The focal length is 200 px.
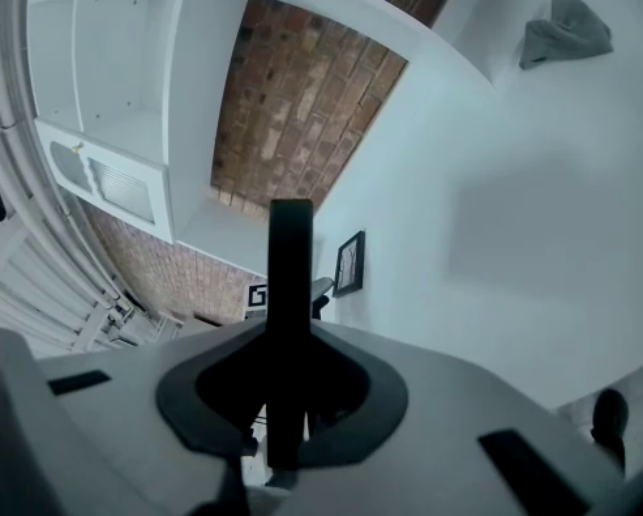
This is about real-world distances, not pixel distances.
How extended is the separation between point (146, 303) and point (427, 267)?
138.53 inches

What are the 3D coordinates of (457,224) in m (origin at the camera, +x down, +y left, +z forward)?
(-0.041, -0.191, 0.253)

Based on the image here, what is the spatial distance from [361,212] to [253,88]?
48.3 cm

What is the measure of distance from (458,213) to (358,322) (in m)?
0.267

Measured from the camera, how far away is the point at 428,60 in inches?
10.22

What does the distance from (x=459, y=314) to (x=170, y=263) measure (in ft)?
5.489

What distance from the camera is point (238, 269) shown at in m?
1.195

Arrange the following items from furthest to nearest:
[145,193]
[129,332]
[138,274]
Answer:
[129,332] > [138,274] > [145,193]

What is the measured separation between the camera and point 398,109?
39.6 centimetres

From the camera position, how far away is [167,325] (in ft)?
8.432

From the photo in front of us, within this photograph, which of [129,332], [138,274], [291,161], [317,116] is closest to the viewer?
[317,116]

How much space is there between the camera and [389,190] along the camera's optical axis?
435 millimetres

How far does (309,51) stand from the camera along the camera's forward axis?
13.62 inches

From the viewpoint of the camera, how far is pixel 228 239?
627mm

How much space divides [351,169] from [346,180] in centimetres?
4.1

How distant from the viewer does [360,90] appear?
42.7cm

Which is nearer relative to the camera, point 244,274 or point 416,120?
point 416,120

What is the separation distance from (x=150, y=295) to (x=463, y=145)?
3021 millimetres

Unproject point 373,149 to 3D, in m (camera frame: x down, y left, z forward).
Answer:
(-0.289, -0.150, 0.485)

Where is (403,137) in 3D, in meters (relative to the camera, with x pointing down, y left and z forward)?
(-0.291, -0.215, 0.428)

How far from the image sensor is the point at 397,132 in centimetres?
43.8

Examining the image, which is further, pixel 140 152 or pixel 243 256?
pixel 243 256

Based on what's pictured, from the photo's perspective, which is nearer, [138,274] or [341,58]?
[341,58]
